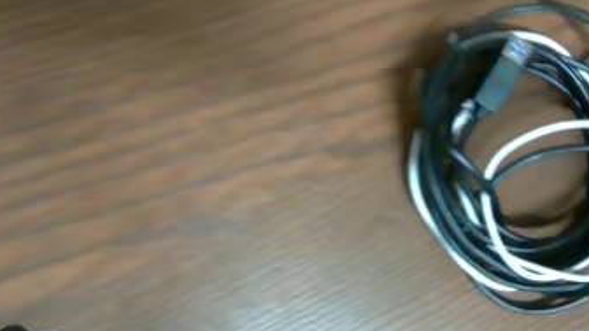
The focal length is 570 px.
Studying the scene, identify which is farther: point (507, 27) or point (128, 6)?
point (507, 27)

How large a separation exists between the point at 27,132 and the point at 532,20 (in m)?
0.268

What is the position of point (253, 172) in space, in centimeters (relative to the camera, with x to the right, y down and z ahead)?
(-2.0, 0.3, 27.9)

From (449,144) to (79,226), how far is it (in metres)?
0.178

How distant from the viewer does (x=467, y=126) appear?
0.285 metres

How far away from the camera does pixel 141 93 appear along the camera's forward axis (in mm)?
271

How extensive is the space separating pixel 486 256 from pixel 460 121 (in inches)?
2.69

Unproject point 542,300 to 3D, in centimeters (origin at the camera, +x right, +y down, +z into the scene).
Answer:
(13.5, 7.3, 30.4)

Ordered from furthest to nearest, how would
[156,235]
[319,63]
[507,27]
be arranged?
[507,27] → [319,63] → [156,235]

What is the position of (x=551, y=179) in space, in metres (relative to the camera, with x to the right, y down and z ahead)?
(0.143, 0.008, 0.310)

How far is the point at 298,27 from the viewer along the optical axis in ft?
0.943

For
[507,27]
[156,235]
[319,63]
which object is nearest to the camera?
[156,235]

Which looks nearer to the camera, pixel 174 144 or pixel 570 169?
pixel 174 144

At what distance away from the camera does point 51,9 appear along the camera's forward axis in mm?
266

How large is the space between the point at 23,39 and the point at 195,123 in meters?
0.085

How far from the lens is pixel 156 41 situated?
0.274 meters

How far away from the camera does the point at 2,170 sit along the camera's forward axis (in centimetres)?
25.8

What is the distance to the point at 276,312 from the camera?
0.277 meters

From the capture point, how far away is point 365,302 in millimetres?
285

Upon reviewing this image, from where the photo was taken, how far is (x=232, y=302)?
0.896 feet

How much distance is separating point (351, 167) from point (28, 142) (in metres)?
0.151

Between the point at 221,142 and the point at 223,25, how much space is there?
58 mm

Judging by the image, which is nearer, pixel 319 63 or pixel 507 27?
pixel 319 63
